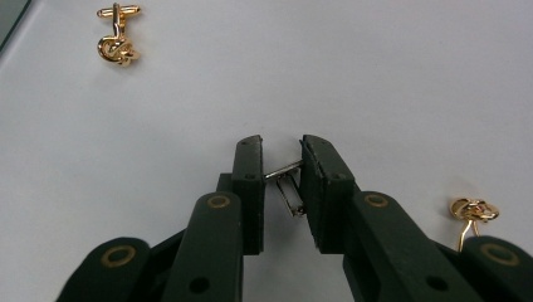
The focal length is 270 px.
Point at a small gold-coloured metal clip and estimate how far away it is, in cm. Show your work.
Position in the image: (470, 210)
Opposite edges: (451, 203), (478, 229)
Apparent size = sqrt((478 - 451)^2 + (229 - 203)^2) = 37 px
Physical size: about 1.5 cm
Distance = focal length * physical size / apparent size = 270 * 1.5 / 37 = 10.9 cm
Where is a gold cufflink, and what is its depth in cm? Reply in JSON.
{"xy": [117, 52], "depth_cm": 11.0}
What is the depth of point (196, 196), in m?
0.111
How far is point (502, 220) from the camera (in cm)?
10.8
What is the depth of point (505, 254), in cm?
5.4
